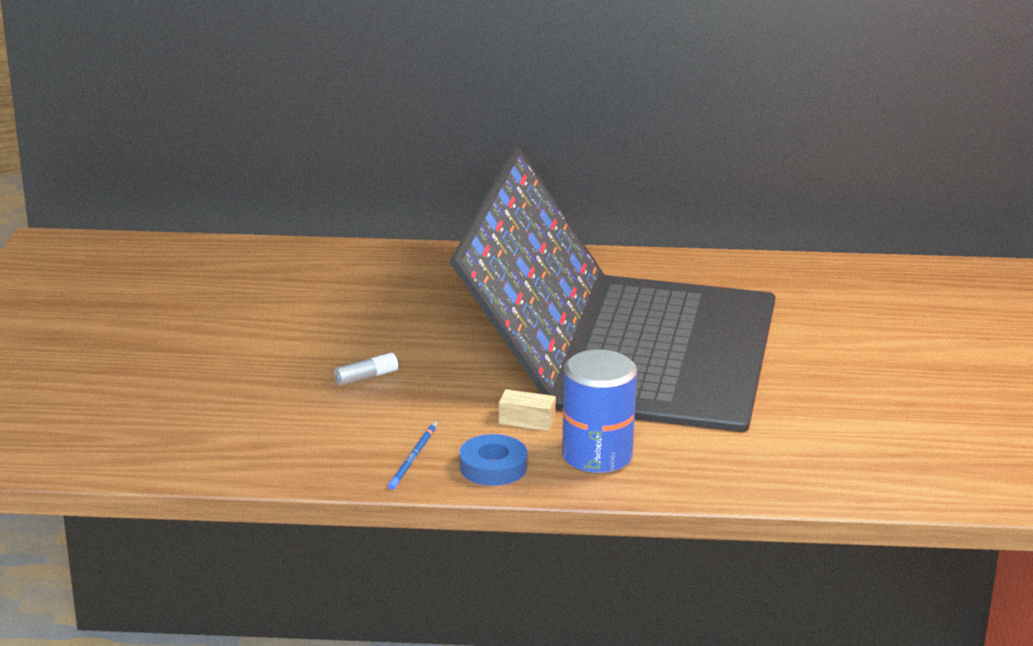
Q: Estimate depth: the block seen at (527,410). Give it in feet. Leave out the unit.
A: 7
Q: Estimate depth: the surface at (149,619). Give it in feet. Leave out the unit.
A: 9
Q: Estimate depth: the pen seen at (412,455). Give it in feet. Leave out the unit.
A: 6
Q: Estimate depth: the can seen at (599,411). Give it in feet. Leave out the unit.
A: 6
